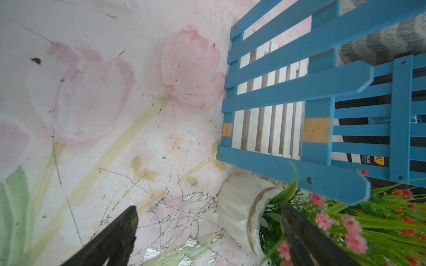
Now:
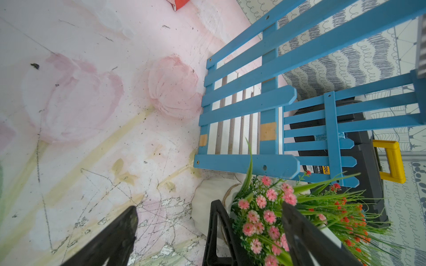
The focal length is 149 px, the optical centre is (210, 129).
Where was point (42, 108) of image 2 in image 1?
[51, 108]
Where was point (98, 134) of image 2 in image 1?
[112, 131]
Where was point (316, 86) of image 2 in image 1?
[377, 47]
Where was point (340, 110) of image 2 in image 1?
[418, 83]
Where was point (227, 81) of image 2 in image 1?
[257, 56]
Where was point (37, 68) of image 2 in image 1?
[39, 62]
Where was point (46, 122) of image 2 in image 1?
[58, 123]
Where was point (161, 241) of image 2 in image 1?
[185, 234]
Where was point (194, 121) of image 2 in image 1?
[216, 108]
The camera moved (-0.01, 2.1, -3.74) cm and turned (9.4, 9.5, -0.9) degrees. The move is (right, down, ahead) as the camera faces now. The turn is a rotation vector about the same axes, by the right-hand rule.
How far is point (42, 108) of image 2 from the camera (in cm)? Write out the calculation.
Match in image 1: (51, 108)
Lens distortion: small
Without the rotation = (51, 108) rotated by (-9.4, -9.5, 0.9) degrees = (-11, 127)
Parallax in x = -11 - 42 = -53 px
Pixels from centre = -11 - 210 = -221 px
Depth = (focal length * move right - pixels from centre * move ahead) / parallax = (149 * (-0.01) - (-221) * (-3.74)) / (-53) = (-1.49 - 826.54) / (-53) = -828.03 / (-53) = 15.6 cm
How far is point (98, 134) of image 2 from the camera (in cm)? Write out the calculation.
Match in image 1: (112, 131)
Lens distortion: small
Without the rotation = (112, 131) rotated by (-9.4, -9.5, 0.9) degrees = (69, 156)
Parallax in x = 69 - 98 = -29 px
Pixels from centre = 69 - 210 = -141 px
Depth = (focal length * move right - pixels from centre * move ahead) / parallax = (149 * (-0.01) - (-141) * (-3.74)) / (-29) = (-1.49 - 527.34) / (-29) = -528.83 / (-29) = 18.2 cm
